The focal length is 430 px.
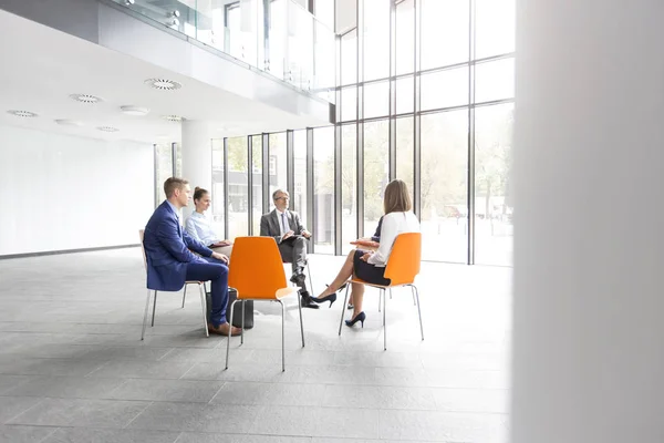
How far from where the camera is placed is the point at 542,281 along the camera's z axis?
80cm

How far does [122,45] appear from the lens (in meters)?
5.19

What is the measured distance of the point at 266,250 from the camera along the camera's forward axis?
3.08m

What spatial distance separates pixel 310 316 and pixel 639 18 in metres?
4.18

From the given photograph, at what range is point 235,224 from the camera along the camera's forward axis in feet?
39.1

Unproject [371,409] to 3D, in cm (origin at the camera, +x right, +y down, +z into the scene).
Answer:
(22, 103, 236)

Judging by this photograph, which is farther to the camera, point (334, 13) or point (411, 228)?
point (334, 13)

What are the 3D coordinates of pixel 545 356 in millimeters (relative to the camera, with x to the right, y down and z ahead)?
(397, 250, 797)

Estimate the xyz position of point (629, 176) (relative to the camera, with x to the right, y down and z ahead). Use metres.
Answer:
(0.40, -0.06, 0.58)

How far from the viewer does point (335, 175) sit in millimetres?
10219

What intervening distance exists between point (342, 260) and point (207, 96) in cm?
436

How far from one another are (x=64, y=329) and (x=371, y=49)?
8.29 meters

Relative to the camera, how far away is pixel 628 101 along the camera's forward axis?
0.58 meters

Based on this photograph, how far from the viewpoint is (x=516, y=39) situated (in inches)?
36.4

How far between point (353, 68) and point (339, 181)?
8.63 ft

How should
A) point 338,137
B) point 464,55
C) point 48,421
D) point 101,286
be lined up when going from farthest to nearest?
point 338,137
point 464,55
point 101,286
point 48,421

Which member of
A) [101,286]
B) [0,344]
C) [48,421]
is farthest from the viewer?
[101,286]

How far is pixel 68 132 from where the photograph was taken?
10711mm

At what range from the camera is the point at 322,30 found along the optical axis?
372 inches

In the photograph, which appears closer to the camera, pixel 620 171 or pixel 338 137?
pixel 620 171

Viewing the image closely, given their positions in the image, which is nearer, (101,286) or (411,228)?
(411,228)

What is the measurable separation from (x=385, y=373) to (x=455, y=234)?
6.24 meters

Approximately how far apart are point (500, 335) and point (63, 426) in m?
3.29
